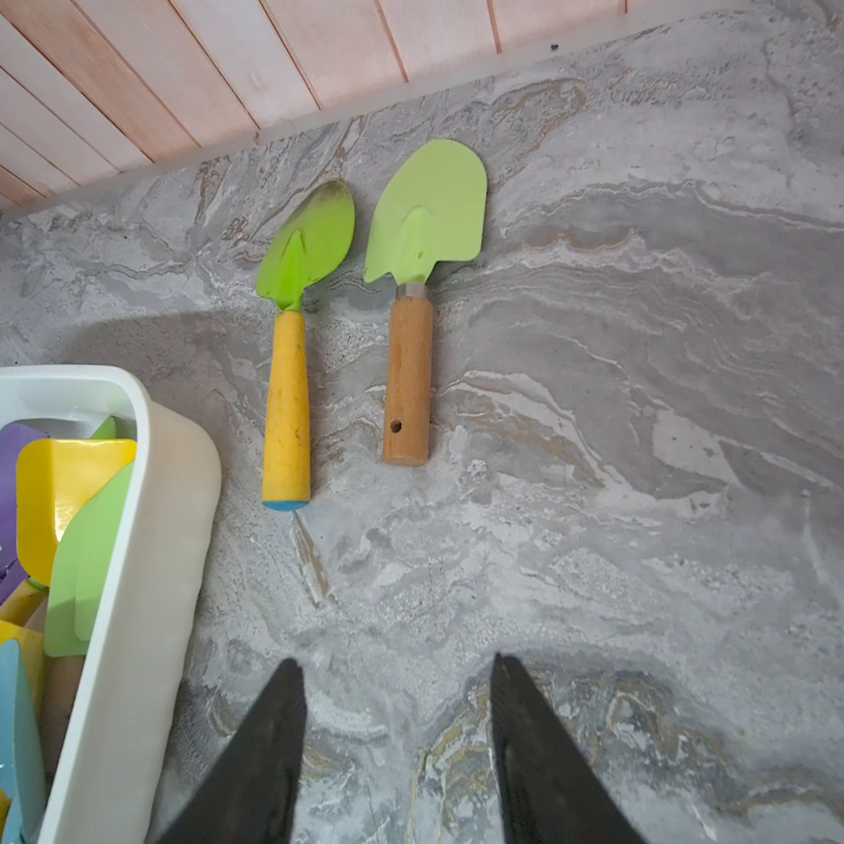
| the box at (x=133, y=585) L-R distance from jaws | 12.2 cm to the left |
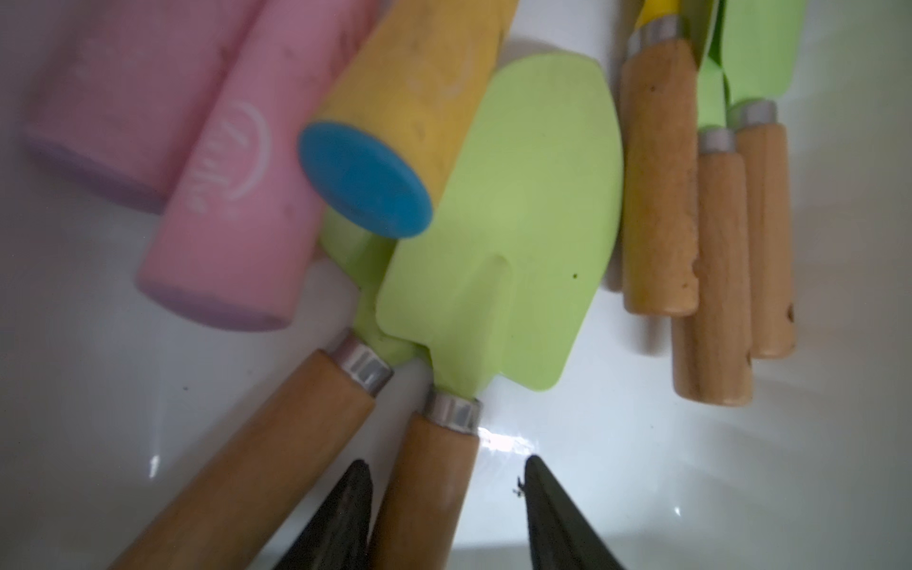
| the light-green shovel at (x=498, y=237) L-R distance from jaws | 1.4 cm to the right |
